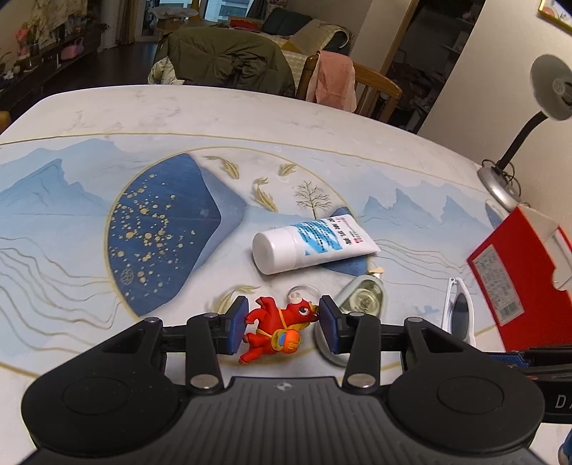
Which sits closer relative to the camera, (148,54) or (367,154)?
(367,154)

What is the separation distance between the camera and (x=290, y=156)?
334 mm

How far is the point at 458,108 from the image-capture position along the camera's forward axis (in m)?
0.863

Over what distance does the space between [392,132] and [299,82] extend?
63.7cm

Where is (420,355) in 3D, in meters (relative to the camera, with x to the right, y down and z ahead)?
(0.041, 0.035, 0.068)

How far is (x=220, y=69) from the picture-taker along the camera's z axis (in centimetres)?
92.3

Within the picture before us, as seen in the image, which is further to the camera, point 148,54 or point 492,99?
point 148,54

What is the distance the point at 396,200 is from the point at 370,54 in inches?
76.41

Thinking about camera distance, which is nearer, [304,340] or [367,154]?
[304,340]

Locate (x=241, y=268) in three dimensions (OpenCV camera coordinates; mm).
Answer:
(-34, 24, 211)

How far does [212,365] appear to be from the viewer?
68 mm

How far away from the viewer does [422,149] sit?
1.696ft

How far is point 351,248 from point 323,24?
7.330 ft

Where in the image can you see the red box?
[518, 278]

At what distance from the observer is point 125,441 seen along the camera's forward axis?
0.114 ft

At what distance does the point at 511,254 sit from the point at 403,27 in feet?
6.983

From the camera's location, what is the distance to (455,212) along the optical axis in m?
0.381

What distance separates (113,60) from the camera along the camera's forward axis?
2347 mm
